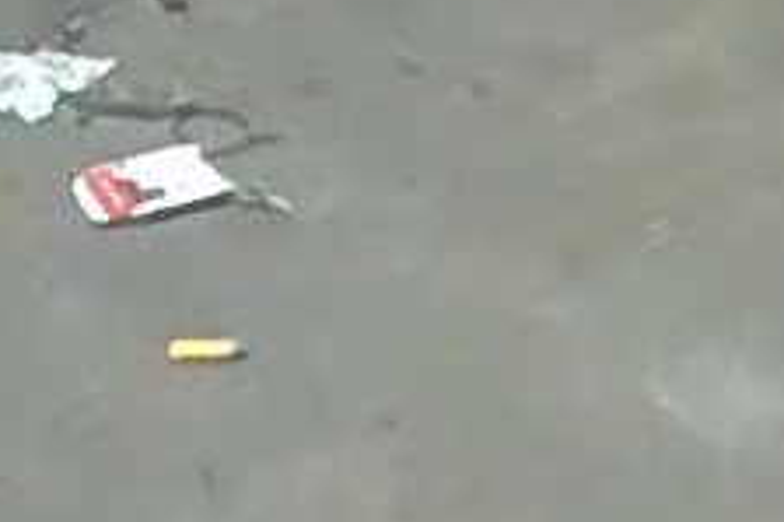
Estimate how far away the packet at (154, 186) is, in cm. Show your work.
Edge pixels: (77, 206), (218, 168)
Actual size ≈ 8.1 cm
Apparent size = √((218 - 77)² + (206 - 168)²) = 146 px
Focal length ≈ 2000 px
Distance = focal length × actual size / apparent size = 2000 × 8.1 / 146 = 111.0 cm
